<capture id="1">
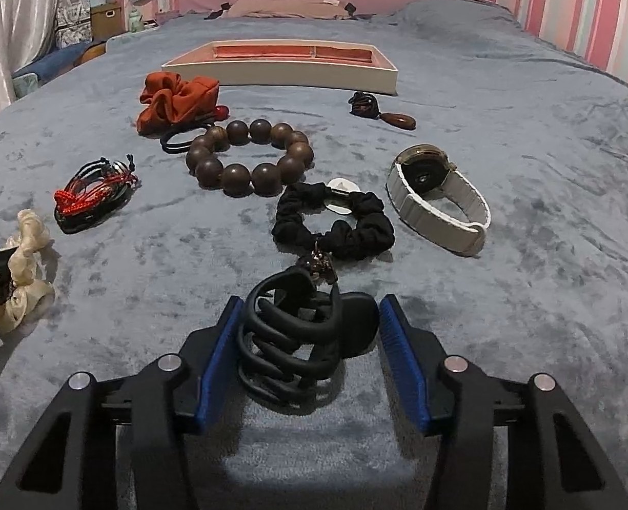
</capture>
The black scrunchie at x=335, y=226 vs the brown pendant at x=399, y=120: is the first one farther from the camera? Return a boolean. false
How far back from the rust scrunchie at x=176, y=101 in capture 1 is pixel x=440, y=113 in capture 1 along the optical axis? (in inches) The gap is 4.2 in.
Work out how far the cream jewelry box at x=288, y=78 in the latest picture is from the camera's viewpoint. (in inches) Maybe 14.4 in.
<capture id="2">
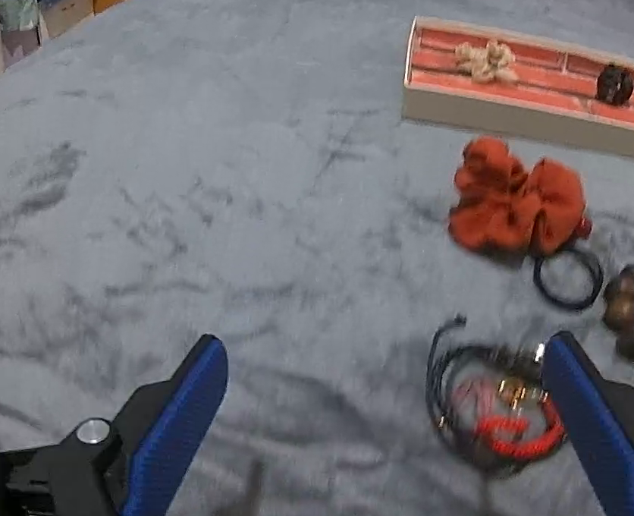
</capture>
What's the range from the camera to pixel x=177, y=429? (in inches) 3.5 in, roughly.
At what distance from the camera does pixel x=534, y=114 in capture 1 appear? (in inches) Its depth is about 14.9 in.
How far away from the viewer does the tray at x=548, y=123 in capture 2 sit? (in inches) About 14.1 in.
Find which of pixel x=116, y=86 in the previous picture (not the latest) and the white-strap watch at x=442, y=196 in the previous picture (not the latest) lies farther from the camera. Pixel x=116, y=86 in the previous picture (not the latest) is further away.
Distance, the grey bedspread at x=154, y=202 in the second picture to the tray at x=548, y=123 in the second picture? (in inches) About 12.8 in.
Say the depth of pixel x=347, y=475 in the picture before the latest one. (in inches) I'd estimate 3.5 in.
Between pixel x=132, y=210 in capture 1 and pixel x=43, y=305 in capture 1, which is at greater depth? Pixel x=132, y=210 in capture 1 is further.
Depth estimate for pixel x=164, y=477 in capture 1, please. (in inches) The depth is 1.7 in.
